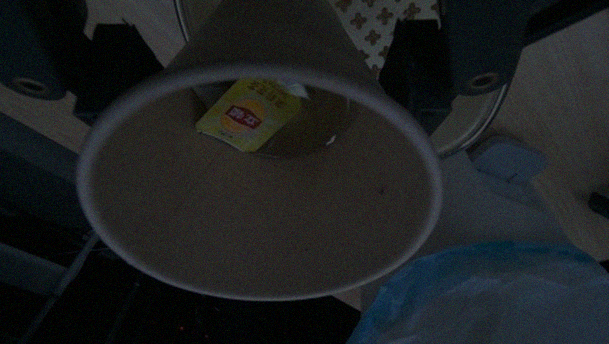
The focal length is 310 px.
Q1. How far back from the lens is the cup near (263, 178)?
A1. 12.8cm.

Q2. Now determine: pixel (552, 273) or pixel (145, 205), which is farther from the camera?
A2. It's pixel (552, 273).

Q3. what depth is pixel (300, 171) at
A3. Somewhere near 13.1cm.

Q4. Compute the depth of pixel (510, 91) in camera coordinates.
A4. 27.9cm.

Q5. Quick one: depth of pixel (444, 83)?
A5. I'd estimate 7.0cm.

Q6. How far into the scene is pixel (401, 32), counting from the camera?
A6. It's about 7.4cm away.

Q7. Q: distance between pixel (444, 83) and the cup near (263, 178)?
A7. That's roughly 7.9cm.

